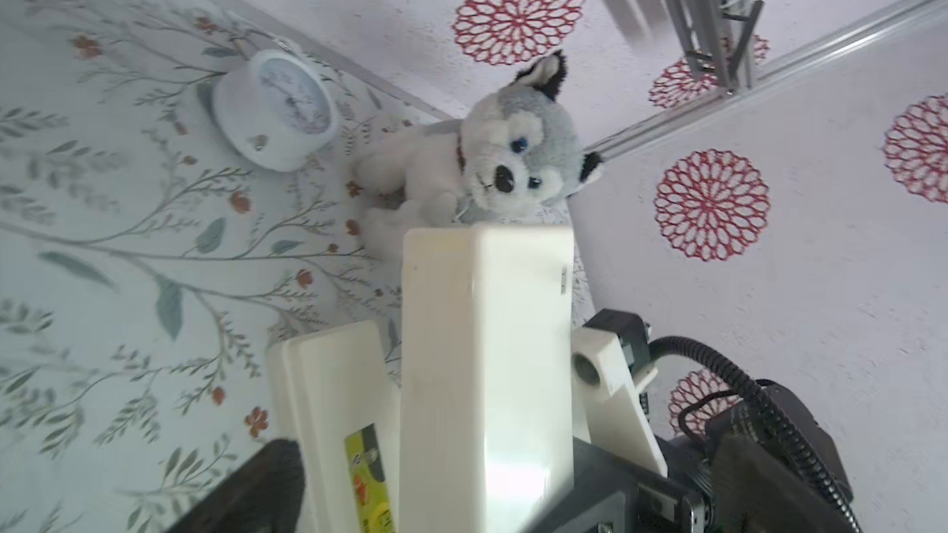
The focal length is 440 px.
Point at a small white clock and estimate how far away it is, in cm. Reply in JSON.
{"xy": [277, 110], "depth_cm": 34.9}
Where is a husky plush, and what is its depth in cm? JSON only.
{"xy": [507, 154], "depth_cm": 38.2}
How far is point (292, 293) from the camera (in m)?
0.361
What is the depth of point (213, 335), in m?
0.302
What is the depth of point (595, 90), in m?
0.780
